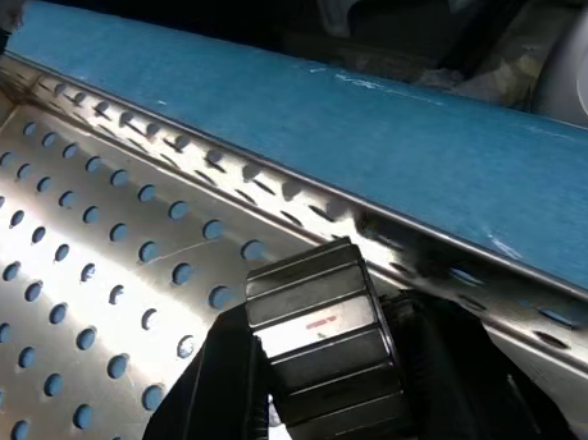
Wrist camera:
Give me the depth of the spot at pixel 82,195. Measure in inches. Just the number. 6.9
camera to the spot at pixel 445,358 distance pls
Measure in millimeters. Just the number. 72
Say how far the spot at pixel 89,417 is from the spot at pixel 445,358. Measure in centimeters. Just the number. 10.6
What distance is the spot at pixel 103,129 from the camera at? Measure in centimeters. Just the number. 17.5
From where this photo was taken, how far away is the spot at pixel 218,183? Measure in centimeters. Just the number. 14.8
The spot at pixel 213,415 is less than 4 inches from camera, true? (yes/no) Yes.
